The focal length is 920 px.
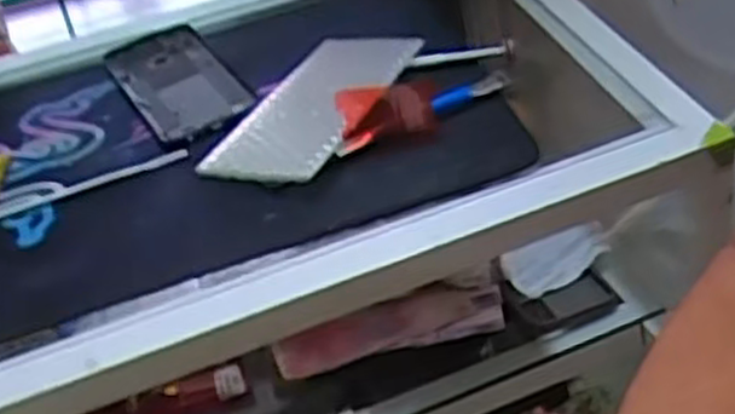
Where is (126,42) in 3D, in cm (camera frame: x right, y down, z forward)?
(-18.9, -13.1, 76.7)

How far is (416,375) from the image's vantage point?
0.72 meters

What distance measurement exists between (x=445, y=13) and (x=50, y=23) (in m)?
1.96

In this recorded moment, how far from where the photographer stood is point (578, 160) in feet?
1.83

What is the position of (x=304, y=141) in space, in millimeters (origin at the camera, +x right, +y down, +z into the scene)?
(-39, -42, 592)

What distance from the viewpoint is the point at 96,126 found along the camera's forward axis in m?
0.67

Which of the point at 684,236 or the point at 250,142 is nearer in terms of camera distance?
the point at 250,142

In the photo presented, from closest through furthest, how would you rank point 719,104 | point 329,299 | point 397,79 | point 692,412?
1. point 692,412
2. point 329,299
3. point 397,79
4. point 719,104

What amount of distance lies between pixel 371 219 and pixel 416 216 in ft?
0.09

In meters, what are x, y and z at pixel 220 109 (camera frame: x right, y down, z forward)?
(-0.099, -0.067, 0.653)

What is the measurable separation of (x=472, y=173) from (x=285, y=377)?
24.1 cm

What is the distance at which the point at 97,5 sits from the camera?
255.8 centimetres

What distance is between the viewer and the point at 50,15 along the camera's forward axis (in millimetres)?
2497

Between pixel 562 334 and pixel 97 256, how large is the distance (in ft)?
1.13

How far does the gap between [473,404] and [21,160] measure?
0.36m

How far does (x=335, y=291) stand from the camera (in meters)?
0.52

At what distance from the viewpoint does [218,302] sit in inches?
20.44

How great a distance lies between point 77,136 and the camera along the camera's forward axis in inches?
26.21

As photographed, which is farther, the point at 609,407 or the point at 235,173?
the point at 609,407

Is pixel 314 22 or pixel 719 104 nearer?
pixel 314 22

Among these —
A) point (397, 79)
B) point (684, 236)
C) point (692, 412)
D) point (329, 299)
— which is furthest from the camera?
point (684, 236)

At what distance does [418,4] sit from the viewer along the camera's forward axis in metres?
0.79

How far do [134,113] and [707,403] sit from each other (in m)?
0.46
